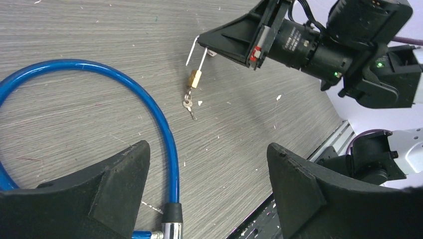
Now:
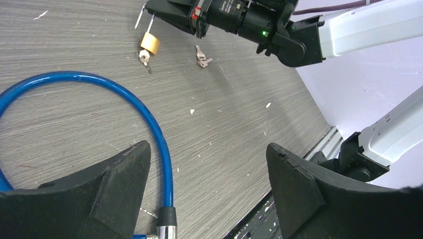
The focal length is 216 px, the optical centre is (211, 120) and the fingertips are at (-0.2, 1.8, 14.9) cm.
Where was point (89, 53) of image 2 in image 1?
[92, 40]
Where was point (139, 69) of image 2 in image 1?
[145, 58]
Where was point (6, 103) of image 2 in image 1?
[5, 93]
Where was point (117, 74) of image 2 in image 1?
[123, 63]
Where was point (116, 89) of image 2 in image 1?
[120, 78]
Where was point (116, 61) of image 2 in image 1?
[121, 49]
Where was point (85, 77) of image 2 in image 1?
[88, 66]
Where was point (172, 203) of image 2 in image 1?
[178, 199]
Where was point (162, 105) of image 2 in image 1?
[169, 96]
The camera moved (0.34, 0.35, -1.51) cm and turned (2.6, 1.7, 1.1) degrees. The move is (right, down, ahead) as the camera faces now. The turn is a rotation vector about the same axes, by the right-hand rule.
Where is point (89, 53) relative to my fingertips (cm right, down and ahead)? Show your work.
In image 1: (92, 40)
Lens distortion: small
Corrected for the turn = (92, 40) rotated by (-2.6, -1.7, -1.1) degrees = (84, 52)
Disparity in x = 84 - 89 = -5 px, too small to triangulate
Depth ≈ 29.4 cm
Right of the camera ≈ -16.8 cm
Down from the camera ≈ -9.3 cm
Offset = (right, down, depth) - fingertips = (-16.8, -9.3, 29.4) - (-0.2, 1.8, 14.9) = (-16.6, -11.1, 14.5) cm
Between the fingers? no
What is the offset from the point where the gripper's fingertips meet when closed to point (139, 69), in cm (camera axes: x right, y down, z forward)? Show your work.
In image 1: (145, 58)
Lens distortion: small
Corrected for the turn = (145, 58) rotated by (-2.6, -1.7, -1.1) degrees = (138, 69)
Disparity in x = 138 - 139 = -1 px, too small to triangulate
Depth ≈ 33.4 cm
Right of the camera = (x - centre x) · depth / focal length = (139 - 211) · 33.4 / 216 = -11.1 cm
Down from the camera = (y - centre y) · depth / focal length = (69 - 120) · 33.4 / 216 = -7.9 cm
Offset = (right, down, depth) - fingertips = (-11.1, -7.9, 33.4) - (-0.2, 1.8, 14.9) = (-10.9, -9.7, 18.5) cm
Between the fingers? no
